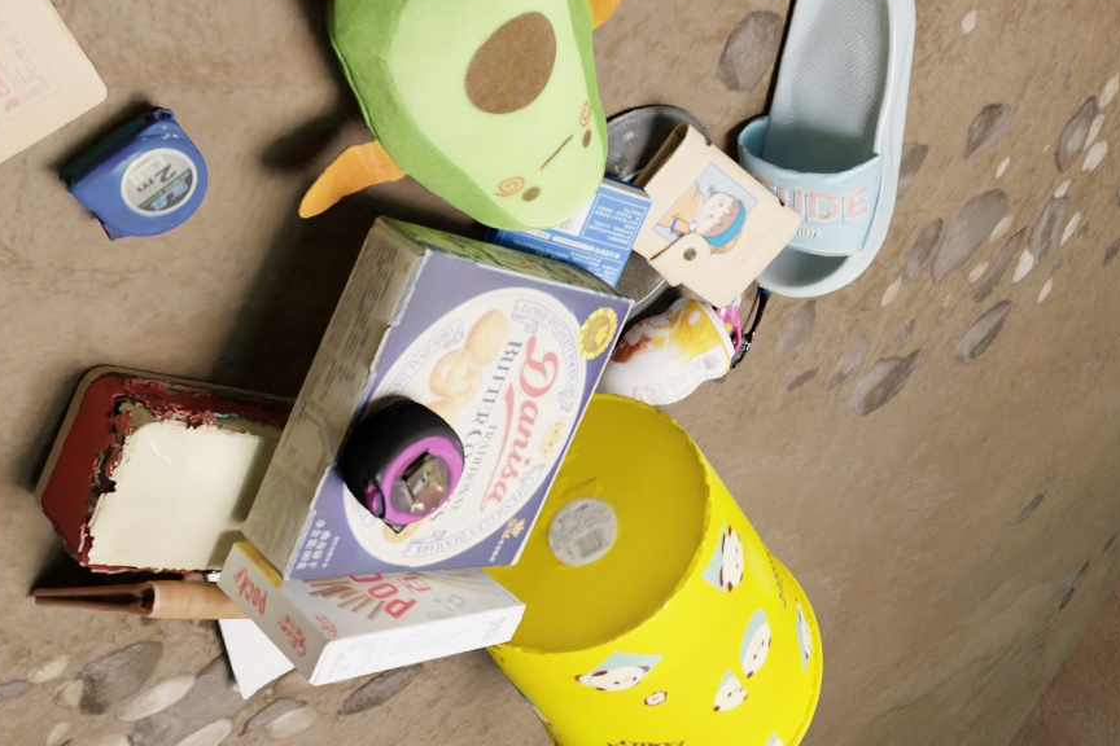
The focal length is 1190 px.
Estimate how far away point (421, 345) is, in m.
0.62
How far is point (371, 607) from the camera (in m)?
0.63
